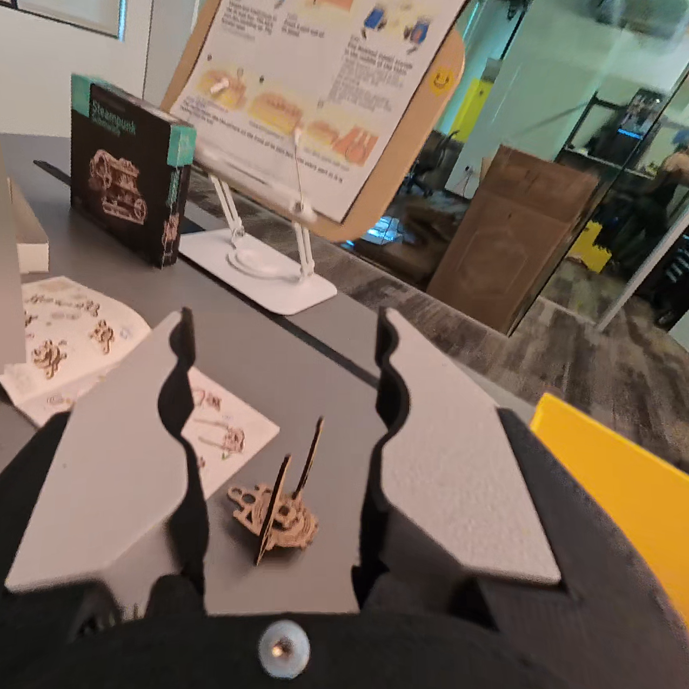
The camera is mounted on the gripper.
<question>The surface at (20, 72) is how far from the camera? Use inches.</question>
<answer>Somewhere near 96.1 in.</answer>
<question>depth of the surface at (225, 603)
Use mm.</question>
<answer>The depth is 249 mm.</answer>
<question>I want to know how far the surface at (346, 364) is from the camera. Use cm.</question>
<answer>I'd say 51.6 cm.</answer>
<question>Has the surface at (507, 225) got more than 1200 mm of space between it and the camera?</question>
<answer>Yes.</answer>
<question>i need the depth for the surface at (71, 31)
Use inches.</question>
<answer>It's roughly 101.5 in from the lens.</answer>
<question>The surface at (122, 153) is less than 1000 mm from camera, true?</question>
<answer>Yes.</answer>
